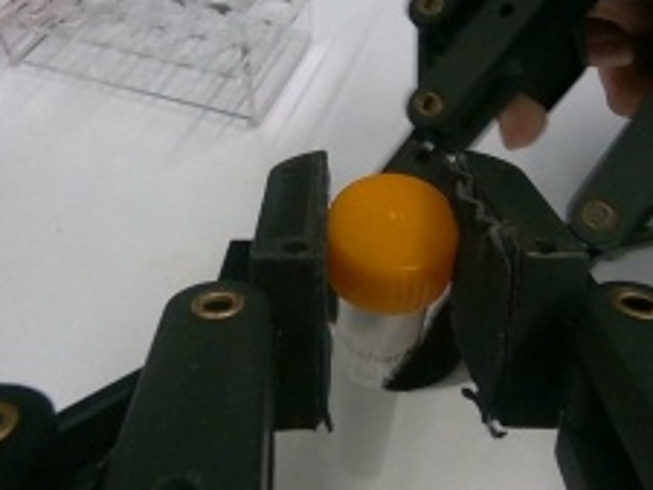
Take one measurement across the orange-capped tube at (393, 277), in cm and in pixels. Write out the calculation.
Real size ≈ 3.1 cm
Edges: (393, 175), (393, 372)
Size in the image = 372 − 175 = 197 px
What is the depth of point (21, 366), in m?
0.24
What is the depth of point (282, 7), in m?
0.34
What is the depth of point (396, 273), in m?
0.08
